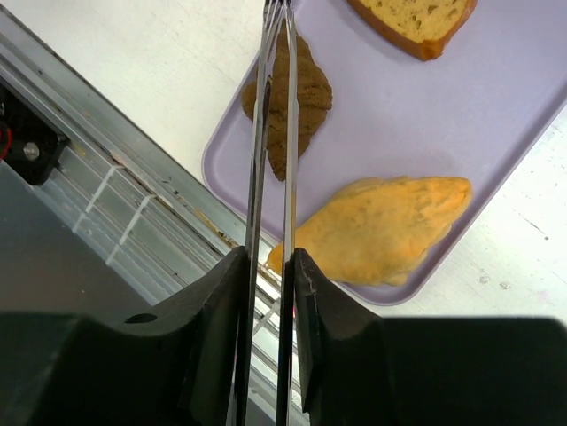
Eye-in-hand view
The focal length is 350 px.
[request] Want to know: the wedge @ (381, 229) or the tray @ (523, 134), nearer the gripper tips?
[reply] wedge
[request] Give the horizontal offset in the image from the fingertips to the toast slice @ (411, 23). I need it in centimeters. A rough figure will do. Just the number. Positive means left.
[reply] -10
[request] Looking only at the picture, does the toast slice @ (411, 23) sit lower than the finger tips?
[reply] no
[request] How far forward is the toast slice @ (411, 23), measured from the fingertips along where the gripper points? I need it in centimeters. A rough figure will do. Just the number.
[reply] 19
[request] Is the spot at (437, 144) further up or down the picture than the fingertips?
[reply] up
